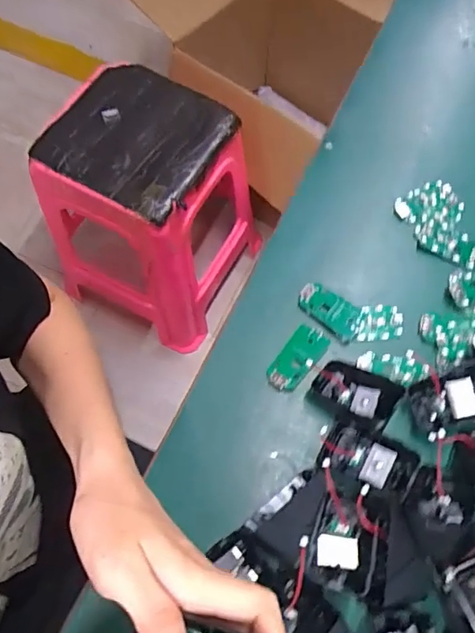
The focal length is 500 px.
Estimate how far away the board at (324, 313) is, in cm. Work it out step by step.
Edge pixels: (301, 290), (356, 335)
Physical size ~ 6.4 cm
Apparent size = sqrt((356 - 301)**2 + (335 - 290)**2) = 71 px
Depth = focal length * physical size / apparent size = 500 * 6.4 / 71 = 45.1 cm
